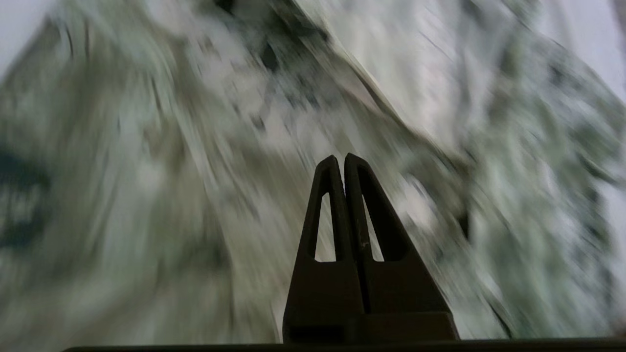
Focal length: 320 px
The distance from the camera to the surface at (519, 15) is 0.319 m.
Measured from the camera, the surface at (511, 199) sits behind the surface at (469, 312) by 0.045 m.
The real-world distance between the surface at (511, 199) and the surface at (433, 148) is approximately 0.101 m.
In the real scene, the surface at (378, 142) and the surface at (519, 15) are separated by 0.230 m, point to point.
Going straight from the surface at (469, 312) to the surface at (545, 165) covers 0.181 m.
